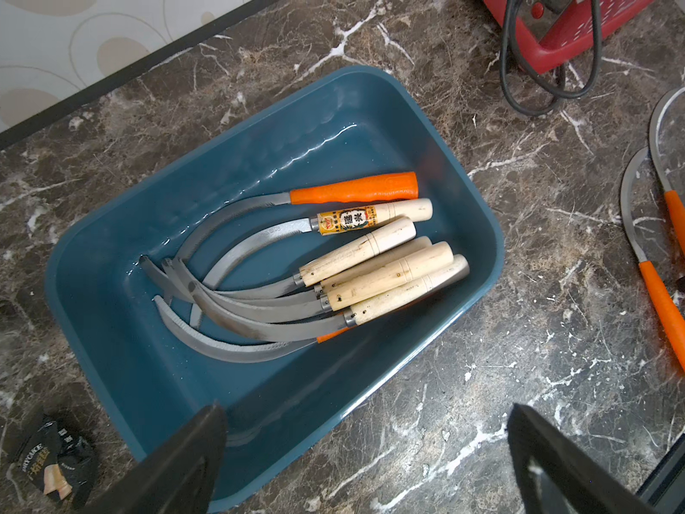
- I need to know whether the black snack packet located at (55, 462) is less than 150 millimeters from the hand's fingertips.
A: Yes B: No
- B
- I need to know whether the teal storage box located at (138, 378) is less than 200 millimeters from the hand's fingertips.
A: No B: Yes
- A
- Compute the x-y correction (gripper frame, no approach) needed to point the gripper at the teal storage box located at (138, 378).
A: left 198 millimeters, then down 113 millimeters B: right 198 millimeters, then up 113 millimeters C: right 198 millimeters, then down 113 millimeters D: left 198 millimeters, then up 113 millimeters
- A
